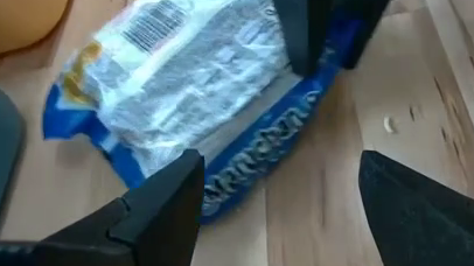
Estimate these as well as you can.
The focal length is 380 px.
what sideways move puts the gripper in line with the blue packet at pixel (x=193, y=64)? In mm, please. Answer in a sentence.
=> The lateral offset of the blue packet at pixel (x=193, y=64) from the gripper fingertips is 36 mm left.
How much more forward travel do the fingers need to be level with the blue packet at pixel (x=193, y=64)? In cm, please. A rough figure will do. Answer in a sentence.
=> The fingertips would come level with the blue packet at pixel (x=193, y=64) after a forward move of 6 cm.
